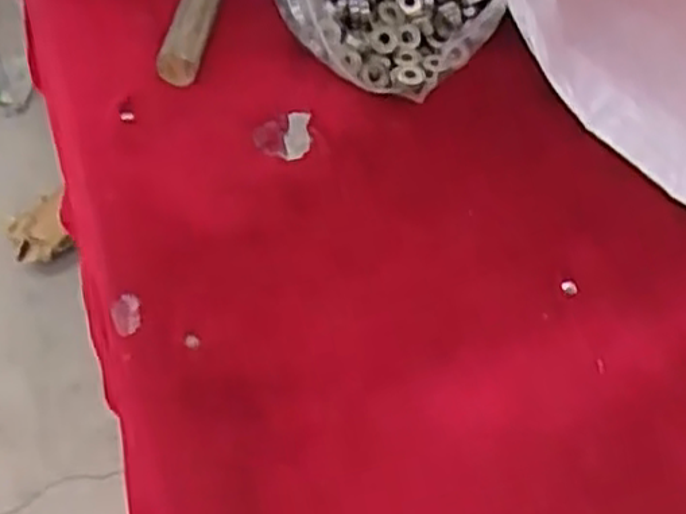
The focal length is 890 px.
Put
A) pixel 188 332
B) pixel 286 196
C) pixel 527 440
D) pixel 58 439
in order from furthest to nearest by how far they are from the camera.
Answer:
pixel 58 439, pixel 286 196, pixel 188 332, pixel 527 440

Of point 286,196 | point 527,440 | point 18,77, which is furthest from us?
point 18,77

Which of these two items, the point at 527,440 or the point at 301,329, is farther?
the point at 301,329

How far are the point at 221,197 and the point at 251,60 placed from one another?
14.5 cm

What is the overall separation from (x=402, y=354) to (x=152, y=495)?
15.4cm

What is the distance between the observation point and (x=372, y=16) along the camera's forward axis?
673 mm

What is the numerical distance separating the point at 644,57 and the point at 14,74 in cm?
144.2

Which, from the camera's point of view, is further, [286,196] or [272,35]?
[272,35]

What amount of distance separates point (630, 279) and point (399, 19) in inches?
10.74

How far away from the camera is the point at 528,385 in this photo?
19.21 inches

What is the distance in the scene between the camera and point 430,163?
1.951 feet

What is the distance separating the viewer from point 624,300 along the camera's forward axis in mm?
532

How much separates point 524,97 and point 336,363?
0.829 ft

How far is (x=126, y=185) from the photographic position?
2.022 feet

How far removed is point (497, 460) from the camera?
1.510 feet

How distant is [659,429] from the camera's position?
478 millimetres

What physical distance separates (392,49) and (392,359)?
10.49 inches

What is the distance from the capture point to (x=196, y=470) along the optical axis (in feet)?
1.576

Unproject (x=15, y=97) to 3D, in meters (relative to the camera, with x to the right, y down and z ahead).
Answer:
(-0.639, -0.313, 1.808)

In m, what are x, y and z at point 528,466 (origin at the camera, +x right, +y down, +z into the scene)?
(0.097, 0.109, 0.458)

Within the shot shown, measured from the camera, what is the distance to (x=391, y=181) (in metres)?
0.584

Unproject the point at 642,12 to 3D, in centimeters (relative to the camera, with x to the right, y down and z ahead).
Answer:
(23.1, -18.8, 66.3)

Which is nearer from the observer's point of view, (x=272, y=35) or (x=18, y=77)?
(x=272, y=35)
